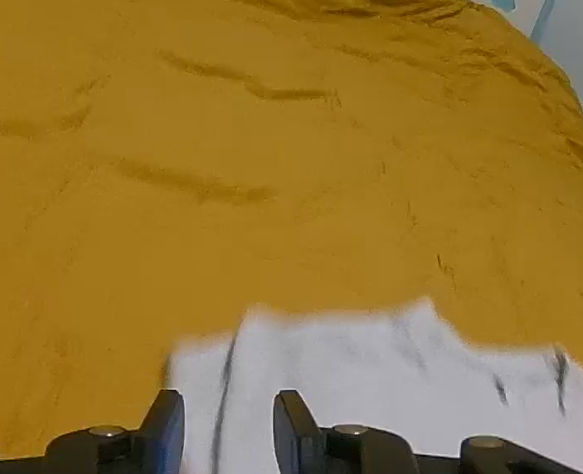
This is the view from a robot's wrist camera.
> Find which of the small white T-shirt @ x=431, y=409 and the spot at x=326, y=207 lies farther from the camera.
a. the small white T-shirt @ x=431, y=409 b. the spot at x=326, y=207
b
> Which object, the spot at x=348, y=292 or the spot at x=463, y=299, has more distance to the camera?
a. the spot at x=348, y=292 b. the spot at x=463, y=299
b
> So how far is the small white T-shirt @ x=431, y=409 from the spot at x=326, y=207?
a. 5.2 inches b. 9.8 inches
b
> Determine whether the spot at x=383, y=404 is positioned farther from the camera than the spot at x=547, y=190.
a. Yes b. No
b
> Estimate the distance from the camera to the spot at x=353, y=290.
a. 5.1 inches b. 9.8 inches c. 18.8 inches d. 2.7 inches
c
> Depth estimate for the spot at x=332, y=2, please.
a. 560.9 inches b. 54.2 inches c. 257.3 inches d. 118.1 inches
b
